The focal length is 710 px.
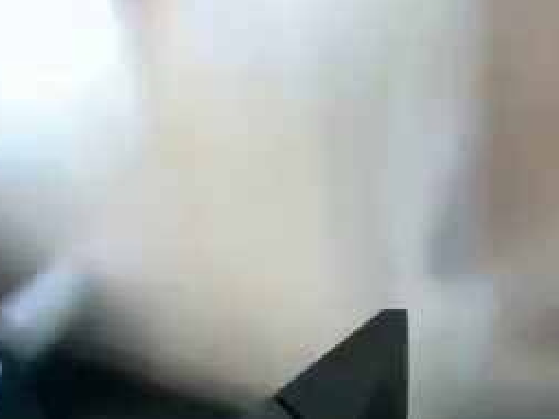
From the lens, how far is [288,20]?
0.330ft

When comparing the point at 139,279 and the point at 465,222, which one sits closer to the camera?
the point at 465,222

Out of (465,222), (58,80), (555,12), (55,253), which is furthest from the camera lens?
(55,253)

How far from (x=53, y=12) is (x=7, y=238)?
0.188 ft

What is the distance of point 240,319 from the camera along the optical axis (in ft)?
0.450

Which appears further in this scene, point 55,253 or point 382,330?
point 55,253

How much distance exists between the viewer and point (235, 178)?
120 millimetres

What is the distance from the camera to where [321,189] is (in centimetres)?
11.2

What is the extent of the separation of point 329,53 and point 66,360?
102 mm

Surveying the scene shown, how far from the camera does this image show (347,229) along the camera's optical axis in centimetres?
11.3

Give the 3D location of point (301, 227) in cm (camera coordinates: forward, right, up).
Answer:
(11.8, 0.4, -0.3)

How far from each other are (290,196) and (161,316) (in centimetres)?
4.8

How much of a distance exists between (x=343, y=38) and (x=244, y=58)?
0.66 inches

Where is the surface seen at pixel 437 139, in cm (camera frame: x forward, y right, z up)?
(9.7, 2.2, 1.0)

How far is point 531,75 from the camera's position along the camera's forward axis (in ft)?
0.283

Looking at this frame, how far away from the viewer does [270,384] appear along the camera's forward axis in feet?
0.466

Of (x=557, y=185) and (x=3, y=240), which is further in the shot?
(x=3, y=240)

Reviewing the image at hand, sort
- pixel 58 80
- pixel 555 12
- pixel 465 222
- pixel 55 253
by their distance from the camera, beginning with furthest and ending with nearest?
pixel 55 253 → pixel 58 80 → pixel 465 222 → pixel 555 12

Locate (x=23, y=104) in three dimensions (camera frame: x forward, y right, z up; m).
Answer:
(0.137, -0.044, 0.018)

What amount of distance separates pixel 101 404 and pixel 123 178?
55mm

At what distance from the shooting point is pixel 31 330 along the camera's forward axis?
15.9 cm

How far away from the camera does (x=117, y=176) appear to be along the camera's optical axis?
135mm
